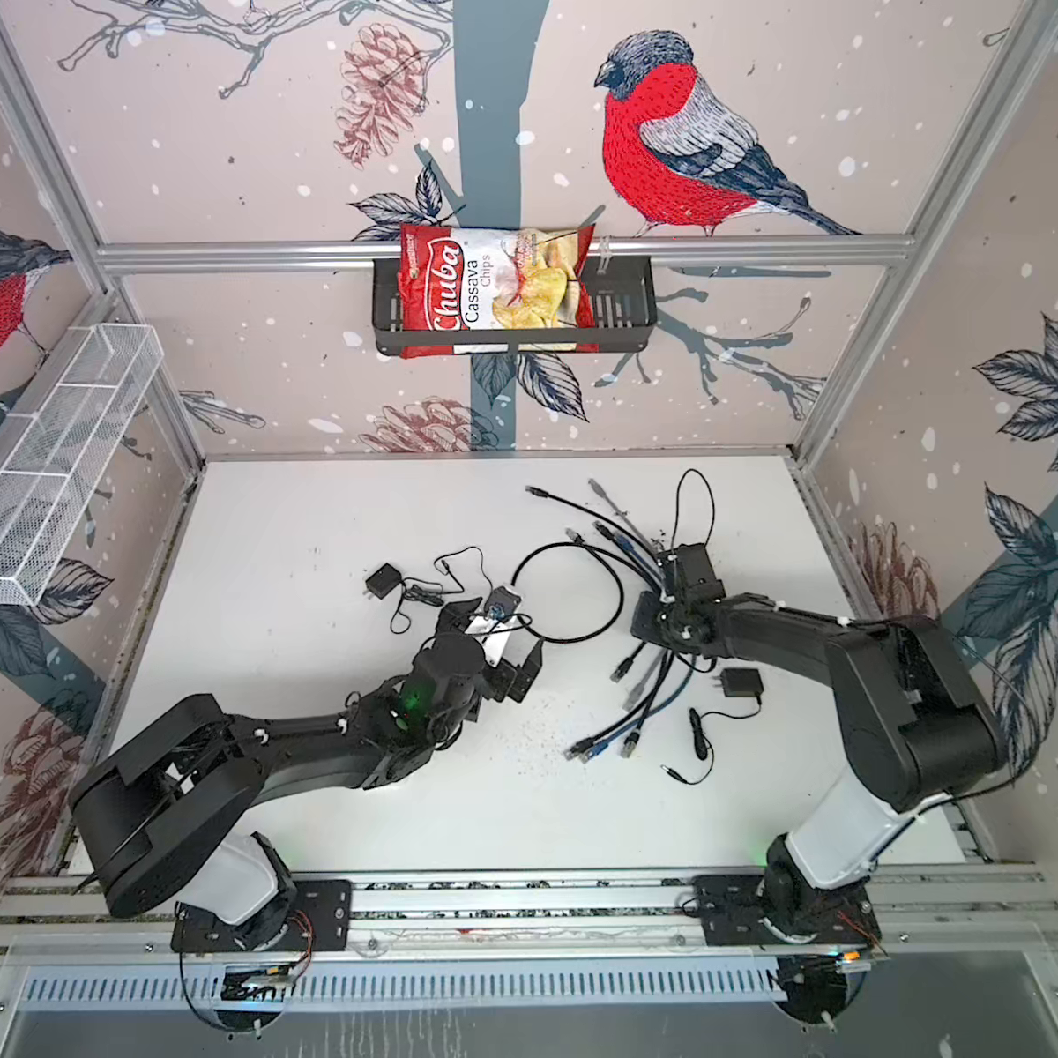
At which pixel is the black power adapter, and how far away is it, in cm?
(383, 580), 104.2 cm
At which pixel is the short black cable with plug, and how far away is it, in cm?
(702, 745), 86.5 cm
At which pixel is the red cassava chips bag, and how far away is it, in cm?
(451, 277), 90.9 cm
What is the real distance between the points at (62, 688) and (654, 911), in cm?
82.8
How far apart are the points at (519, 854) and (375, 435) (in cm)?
78.2
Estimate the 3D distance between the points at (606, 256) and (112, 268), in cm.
73.4
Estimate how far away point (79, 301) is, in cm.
96.0
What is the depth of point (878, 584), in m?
1.069
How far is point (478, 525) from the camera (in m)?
1.135
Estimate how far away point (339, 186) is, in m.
0.920
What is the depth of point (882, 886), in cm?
77.1
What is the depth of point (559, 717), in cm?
90.7
